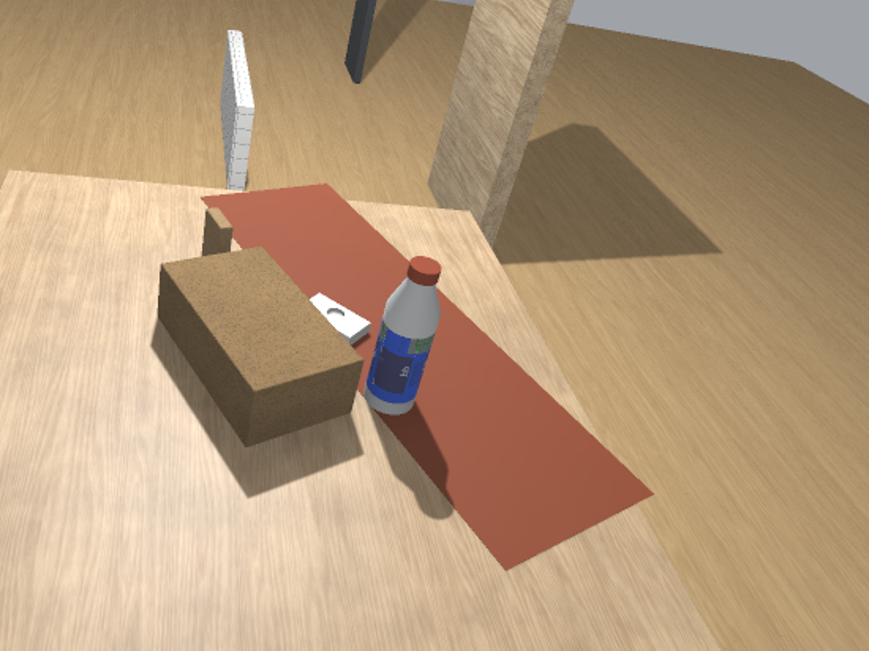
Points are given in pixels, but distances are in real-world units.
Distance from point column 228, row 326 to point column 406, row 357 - 7 inches
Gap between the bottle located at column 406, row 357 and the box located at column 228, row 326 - 1 inch
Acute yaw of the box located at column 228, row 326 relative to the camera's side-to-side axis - 52°
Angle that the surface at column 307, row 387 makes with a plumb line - 0°
